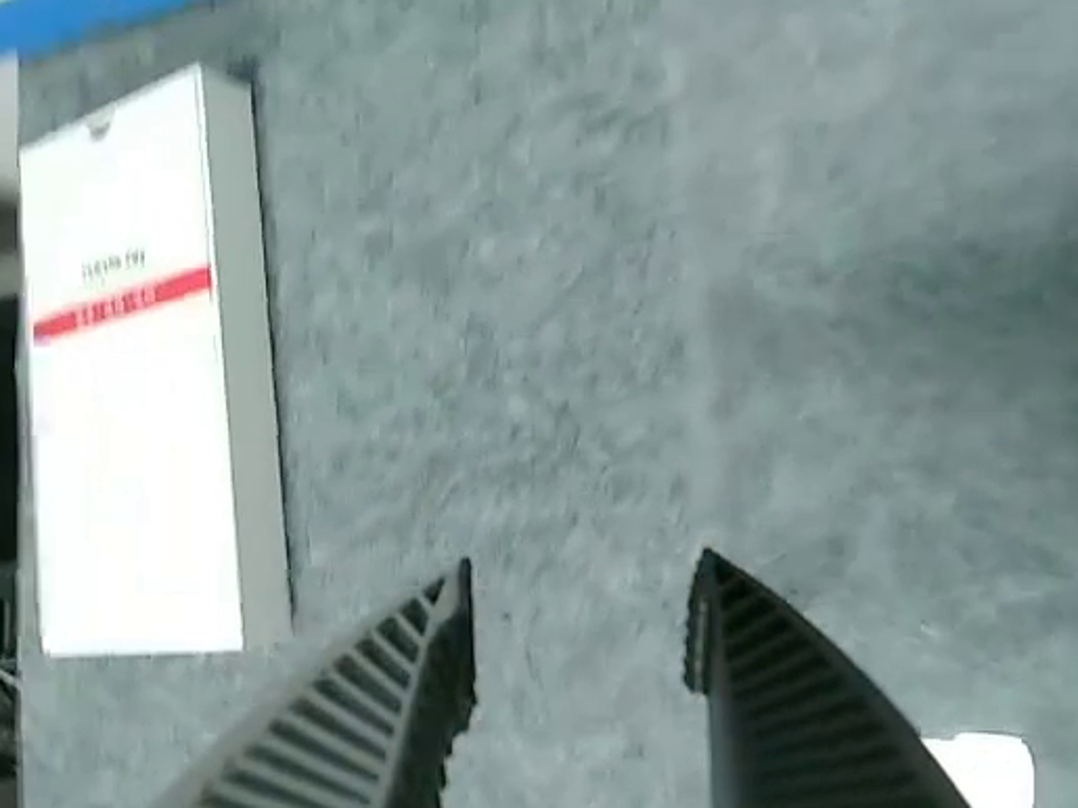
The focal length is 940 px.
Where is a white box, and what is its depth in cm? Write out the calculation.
Pixel: (145, 373)
Edge pixels: (119, 98), (161, 653)
Apparent span = sqrt((161 - 119)^2 + (653 - 98)^2) = 557 px
True span: about 17.8 cm
Distance from the camera = focal length * true span / apparent span = 940 * 17.8 / 557 = 30.0 cm
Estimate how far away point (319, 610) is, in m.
0.291
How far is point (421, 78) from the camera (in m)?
0.277
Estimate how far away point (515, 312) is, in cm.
25.9
